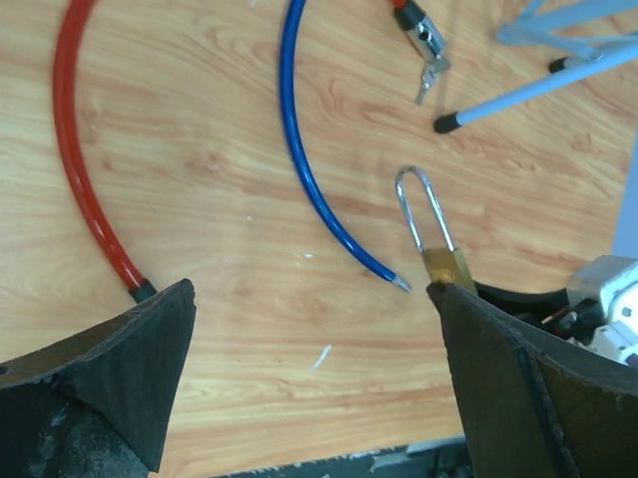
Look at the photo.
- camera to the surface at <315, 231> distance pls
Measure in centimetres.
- roughly 40.6 cm
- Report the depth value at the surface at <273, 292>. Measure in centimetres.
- roughly 39.3 cm
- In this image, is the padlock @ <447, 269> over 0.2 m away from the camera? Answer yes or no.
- yes
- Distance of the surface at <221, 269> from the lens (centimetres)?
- roughly 36.4 cm
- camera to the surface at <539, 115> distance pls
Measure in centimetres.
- roughly 56.3 cm
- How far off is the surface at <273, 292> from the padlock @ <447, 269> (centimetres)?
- roughly 15.5 cm
